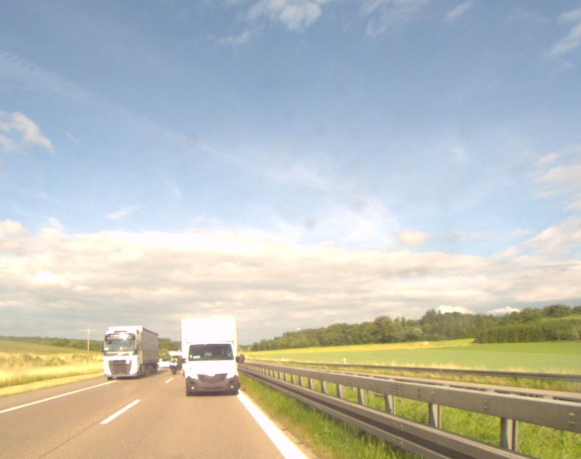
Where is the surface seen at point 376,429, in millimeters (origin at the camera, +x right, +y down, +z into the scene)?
(1085, 2492, 6026)

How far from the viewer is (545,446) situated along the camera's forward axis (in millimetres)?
3480

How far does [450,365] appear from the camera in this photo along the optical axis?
112 ft

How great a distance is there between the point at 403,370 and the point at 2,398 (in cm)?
3128

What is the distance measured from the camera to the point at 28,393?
844 inches

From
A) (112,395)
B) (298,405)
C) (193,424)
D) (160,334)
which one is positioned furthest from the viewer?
(160,334)

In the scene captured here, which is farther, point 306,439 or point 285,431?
point 285,431

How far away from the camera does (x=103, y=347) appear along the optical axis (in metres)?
32.4

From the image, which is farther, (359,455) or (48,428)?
(48,428)

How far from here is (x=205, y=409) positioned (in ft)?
45.6

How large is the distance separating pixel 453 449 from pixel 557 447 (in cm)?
235

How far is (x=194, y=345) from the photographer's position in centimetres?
1853

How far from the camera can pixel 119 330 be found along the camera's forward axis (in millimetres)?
33705

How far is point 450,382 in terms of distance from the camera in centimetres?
2894

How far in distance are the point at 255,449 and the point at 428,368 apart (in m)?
31.0

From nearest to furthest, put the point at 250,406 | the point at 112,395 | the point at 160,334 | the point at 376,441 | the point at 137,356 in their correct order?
the point at 376,441 < the point at 250,406 < the point at 112,395 < the point at 137,356 < the point at 160,334

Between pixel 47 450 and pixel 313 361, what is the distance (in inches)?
2683

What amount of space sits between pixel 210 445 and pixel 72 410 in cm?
794

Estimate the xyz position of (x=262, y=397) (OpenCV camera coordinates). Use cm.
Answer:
(-94, 558, 1589)

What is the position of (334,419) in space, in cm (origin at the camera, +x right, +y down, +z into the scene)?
(75, 315, 800)

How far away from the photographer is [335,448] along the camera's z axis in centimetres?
712

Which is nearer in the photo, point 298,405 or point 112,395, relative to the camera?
point 298,405

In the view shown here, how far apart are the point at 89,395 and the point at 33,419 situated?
315 inches
